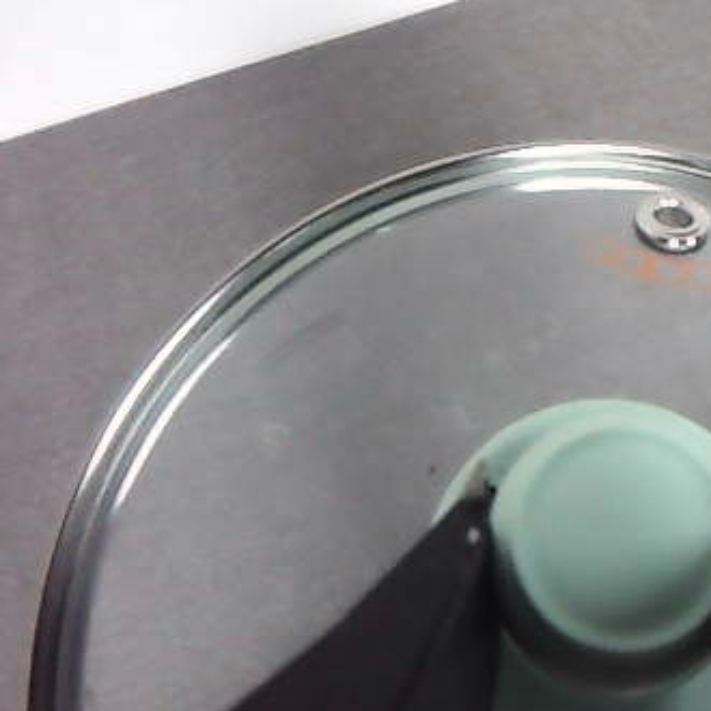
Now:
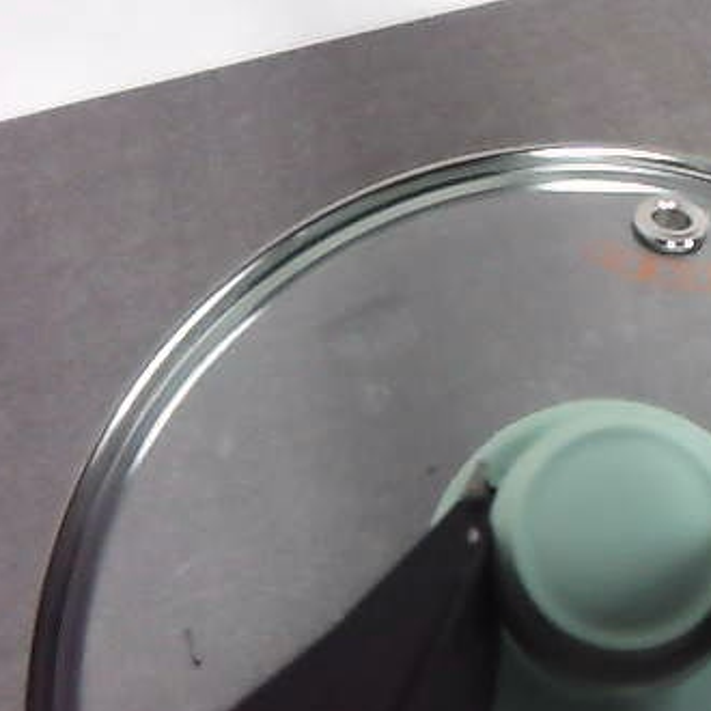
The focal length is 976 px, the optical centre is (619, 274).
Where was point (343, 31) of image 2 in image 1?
[226, 63]
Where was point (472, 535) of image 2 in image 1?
on the gripper
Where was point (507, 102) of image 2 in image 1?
[398, 125]
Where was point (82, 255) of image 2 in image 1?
out of view
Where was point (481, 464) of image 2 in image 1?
moved
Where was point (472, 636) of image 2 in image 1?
on the gripper
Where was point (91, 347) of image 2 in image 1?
out of view
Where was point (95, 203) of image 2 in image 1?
out of view
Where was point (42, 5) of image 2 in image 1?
out of view
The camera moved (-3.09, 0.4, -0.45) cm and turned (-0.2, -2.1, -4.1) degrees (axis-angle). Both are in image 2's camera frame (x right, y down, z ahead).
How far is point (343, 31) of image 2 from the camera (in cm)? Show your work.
Match in image 1: (226, 63)
Lens distortion: small
With the camera's turn undone = (226, 63) rotated by (0.2, 2.1, 4.1) degrees = (283, 36)
Disparity in x = 283 − 343 = -60 px
Pixels from centre = 283 − 619 = -336 px
Depth = (focal length × move right − pixels from centre × move ahead) / disparity = (976 × (-3.09) − (-336) × (-0.45)) / (-60) = (-3015.84 − 151.2) / (-60) = -3167.04 / (-60) = 52.8 cm
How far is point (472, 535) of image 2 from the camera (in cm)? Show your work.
Match in image 1: it moves with the camera, so can't triangulate
Depth by eye ≈ 10.3 cm
